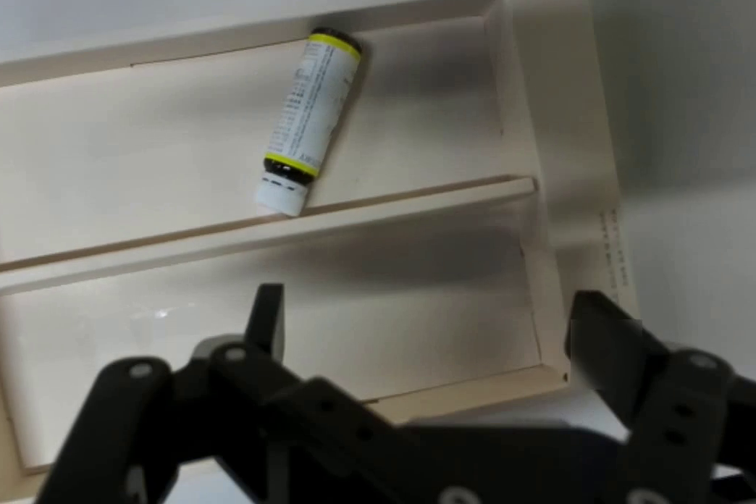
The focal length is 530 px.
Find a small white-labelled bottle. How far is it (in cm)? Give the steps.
Position in the image: (313, 105)
Endpoints: (273, 213), (342, 33)
Size in pixels = sqrt((342 - 273)^2 + (213 - 33)^2) = 193 px
Physical size: about 8.5 cm
Depth = focal length * physical size / size in pixels = 530 * 8.5 / 193 = 23.3 cm
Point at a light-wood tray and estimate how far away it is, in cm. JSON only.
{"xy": [241, 236], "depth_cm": 22.8}
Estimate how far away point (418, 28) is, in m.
0.249
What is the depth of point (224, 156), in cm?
24.1
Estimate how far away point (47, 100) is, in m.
0.233
